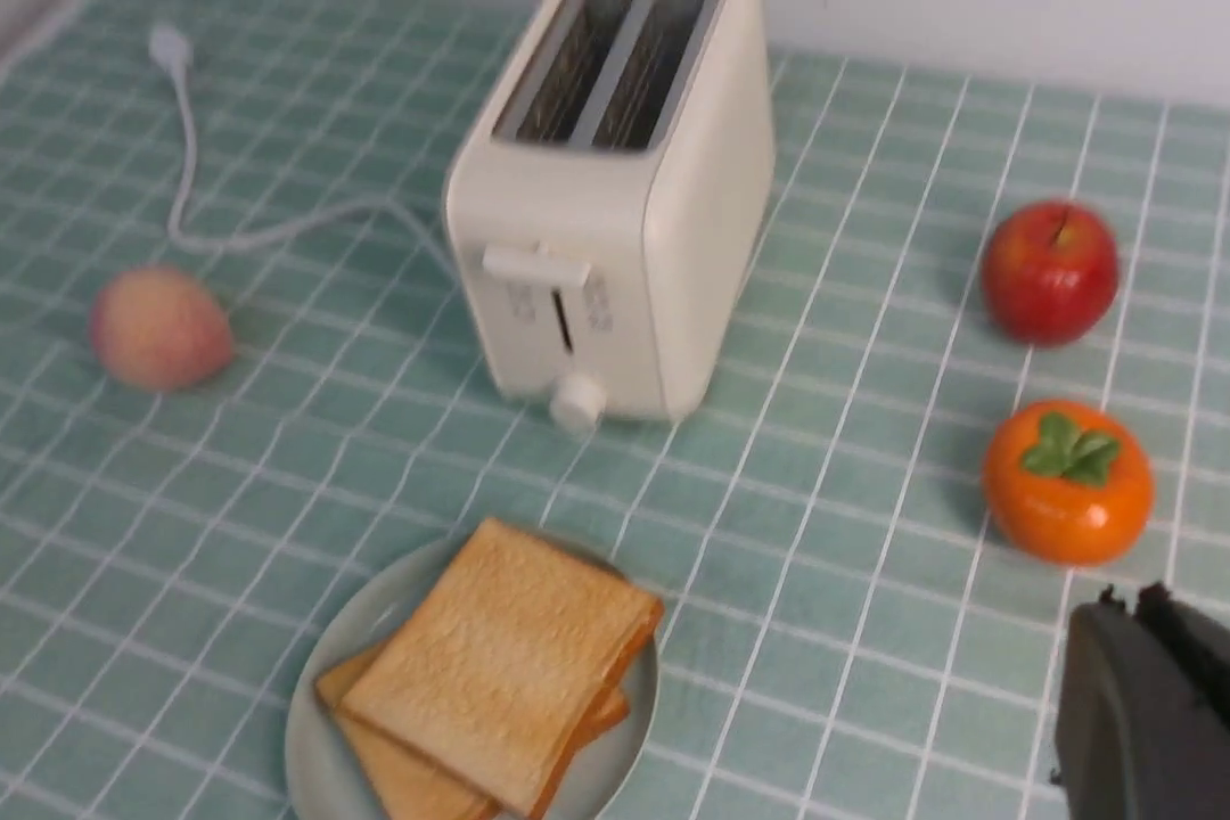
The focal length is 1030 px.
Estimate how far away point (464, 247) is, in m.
0.536
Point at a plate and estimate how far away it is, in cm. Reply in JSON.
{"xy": [317, 767], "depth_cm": 51.9}
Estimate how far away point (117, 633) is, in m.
0.589
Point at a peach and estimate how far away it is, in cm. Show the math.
Location: (160, 328)
Opposite edges: (138, 268), (178, 390)
Span in the image = √((178 - 138)² + (390 - 268)²) = 128 px
True span ≈ 8.1 cm
Depth = focal length · true span / span in the image = 1030 · 8.1 / 128 = 65.2 cm
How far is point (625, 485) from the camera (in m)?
0.616
